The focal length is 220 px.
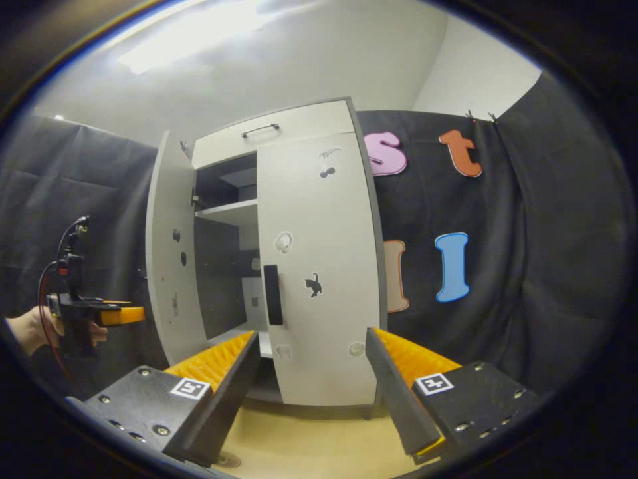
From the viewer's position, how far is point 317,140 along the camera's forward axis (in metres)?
0.500

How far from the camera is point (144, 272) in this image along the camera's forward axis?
0.733 metres

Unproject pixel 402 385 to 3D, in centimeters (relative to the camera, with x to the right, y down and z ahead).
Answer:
(3.9, 7.4, 7.0)

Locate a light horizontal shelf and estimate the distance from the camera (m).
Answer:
(227, 211), 0.593 m

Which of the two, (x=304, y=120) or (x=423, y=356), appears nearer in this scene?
(x=423, y=356)

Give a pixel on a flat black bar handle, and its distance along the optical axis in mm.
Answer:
(272, 295), 439 mm

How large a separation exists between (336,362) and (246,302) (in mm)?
511

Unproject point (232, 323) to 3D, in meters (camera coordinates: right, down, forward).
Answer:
(-0.321, 0.358, 0.694)

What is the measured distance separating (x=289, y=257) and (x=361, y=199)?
0.720 ft

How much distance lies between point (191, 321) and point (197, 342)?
0.250 feet

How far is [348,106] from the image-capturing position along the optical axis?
1.665 ft

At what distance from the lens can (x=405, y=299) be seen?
0.786 m

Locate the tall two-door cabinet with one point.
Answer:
(282,266)

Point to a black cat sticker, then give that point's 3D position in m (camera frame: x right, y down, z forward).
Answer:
[314, 285], at (-0.010, 0.113, 0.456)

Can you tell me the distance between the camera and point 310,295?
1.490 ft

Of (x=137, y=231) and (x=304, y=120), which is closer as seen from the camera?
(x=304, y=120)

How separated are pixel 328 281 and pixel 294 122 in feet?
1.669

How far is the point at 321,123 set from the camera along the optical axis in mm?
515

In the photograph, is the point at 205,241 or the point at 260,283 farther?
the point at 260,283

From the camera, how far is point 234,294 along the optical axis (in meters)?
0.752

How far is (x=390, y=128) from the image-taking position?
0.835m
